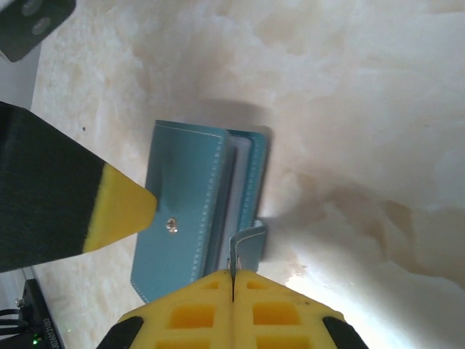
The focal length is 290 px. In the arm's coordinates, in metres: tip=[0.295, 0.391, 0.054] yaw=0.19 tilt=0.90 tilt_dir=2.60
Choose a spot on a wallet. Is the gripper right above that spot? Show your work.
Wallet: pixel (205, 172)
Where the gripper would land: (299, 265)
Gap right in the image: about -0.032 m
Gap up in the image: about 0.041 m
Image right, in the arm's axes = (cos(yaw), sin(yaw)) = (cos(0.19), sin(0.19)) = (0.982, 0.189)
Image up, in the arm's axes = (-sin(yaw), cos(yaw)) = (-0.189, 0.982)
Move = gap right * image right + gap up * image up = -0.032 * (0.982, 0.189) + 0.041 * (-0.189, 0.982) = (-0.039, 0.034) m
Goal = tip + move = (0.295, 0.391) + (-0.039, 0.034) = (0.256, 0.425) m
Distance to move = sqrt((-0.039)^2 + 0.034^2) = 0.052 m
Lined up (within 0.02 m)? 0.052 >= 0.02, so no
